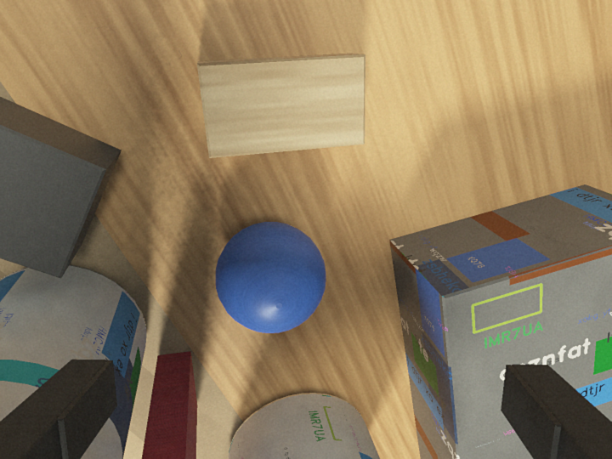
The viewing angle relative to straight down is 25 degrees.
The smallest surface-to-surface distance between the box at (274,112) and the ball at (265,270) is 27 mm.
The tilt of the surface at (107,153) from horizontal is 90 degrees.
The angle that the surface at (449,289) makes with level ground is 89 degrees.
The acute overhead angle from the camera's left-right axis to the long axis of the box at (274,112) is 3 degrees.
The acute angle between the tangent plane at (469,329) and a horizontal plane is 0 degrees.
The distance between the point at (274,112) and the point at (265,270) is 54 mm.
